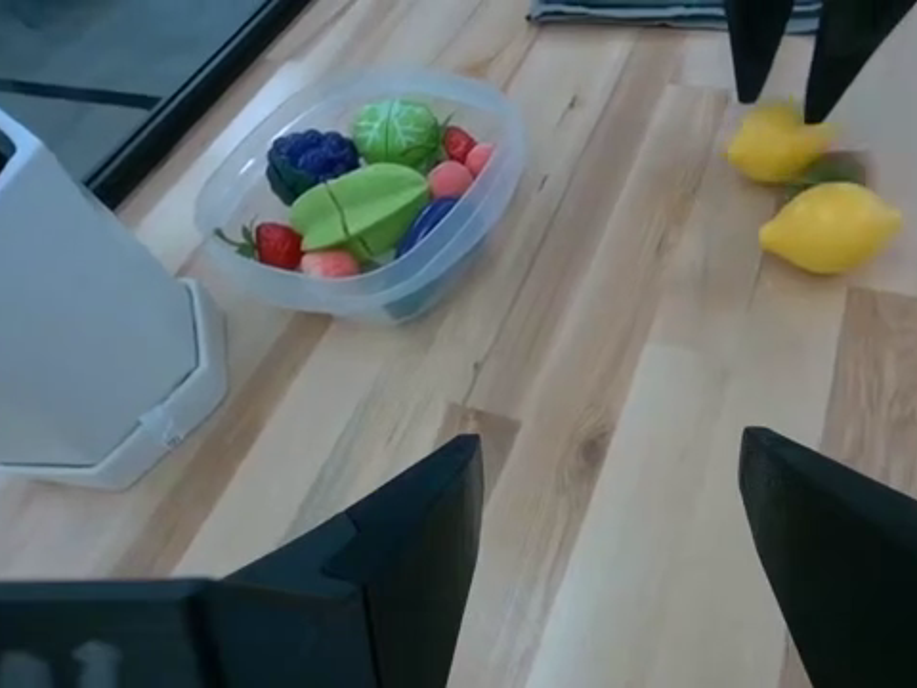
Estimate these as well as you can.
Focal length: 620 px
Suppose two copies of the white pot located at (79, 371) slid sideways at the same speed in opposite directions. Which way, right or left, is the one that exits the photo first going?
Left.
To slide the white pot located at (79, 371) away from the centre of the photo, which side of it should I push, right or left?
Right.
